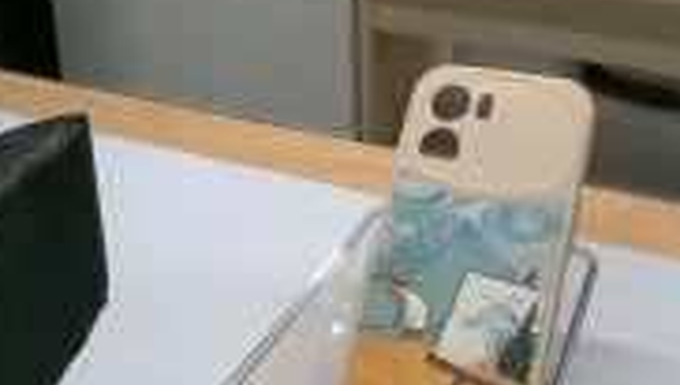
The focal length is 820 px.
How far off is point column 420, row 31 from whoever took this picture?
1623 mm
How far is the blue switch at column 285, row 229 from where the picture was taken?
no blue switch in view
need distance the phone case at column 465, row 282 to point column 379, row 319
38 mm
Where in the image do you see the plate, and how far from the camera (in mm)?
plate not found
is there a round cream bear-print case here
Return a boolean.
false
